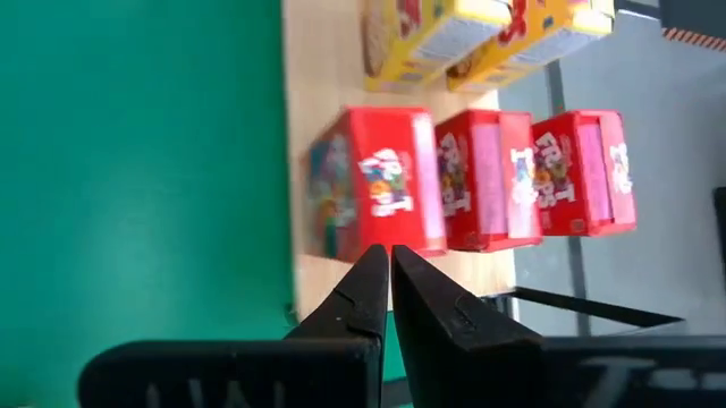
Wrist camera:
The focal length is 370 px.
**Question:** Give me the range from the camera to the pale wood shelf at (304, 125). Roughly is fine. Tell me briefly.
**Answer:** Approximately 11 inches.

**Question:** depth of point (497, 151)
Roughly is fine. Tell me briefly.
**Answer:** 7 inches.

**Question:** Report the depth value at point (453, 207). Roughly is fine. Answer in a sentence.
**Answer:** It's about 7 inches away.

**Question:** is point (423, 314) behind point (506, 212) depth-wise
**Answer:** no

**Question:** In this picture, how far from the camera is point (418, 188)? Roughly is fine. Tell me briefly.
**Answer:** Roughly 6 inches.

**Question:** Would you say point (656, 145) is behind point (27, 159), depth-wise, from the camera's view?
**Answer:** yes

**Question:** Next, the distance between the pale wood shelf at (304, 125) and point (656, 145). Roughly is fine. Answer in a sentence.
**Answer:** It's about 83 inches.

